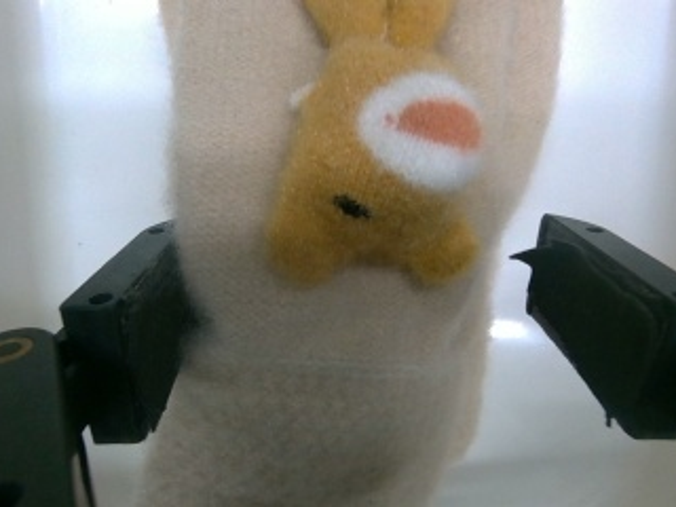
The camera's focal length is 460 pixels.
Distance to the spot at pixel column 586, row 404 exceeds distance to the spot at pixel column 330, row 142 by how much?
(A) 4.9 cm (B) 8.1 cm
B
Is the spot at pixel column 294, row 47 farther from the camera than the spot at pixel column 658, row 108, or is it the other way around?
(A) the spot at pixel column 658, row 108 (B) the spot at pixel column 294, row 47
A
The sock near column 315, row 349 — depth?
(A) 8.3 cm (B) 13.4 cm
A
